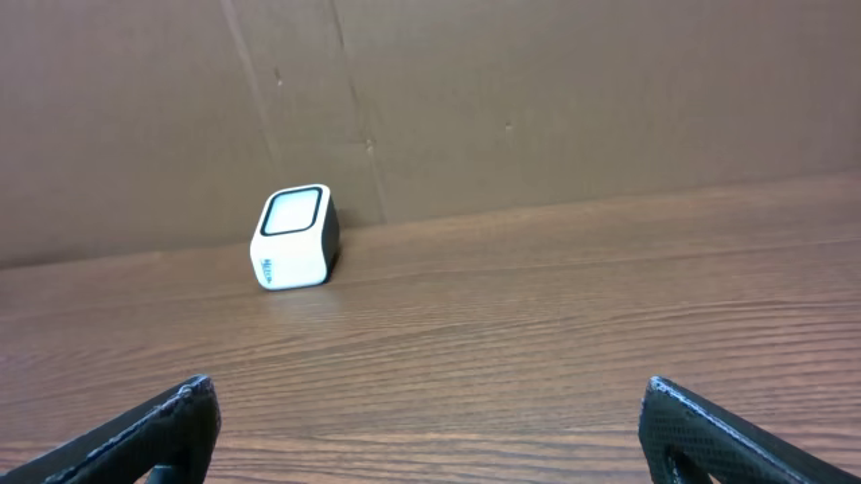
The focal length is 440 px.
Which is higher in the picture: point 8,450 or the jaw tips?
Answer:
the jaw tips
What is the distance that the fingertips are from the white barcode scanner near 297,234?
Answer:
44.8 cm
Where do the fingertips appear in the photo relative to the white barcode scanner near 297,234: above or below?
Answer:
below
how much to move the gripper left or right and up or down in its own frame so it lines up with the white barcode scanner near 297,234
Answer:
15.4 cm left / 13.7 cm down
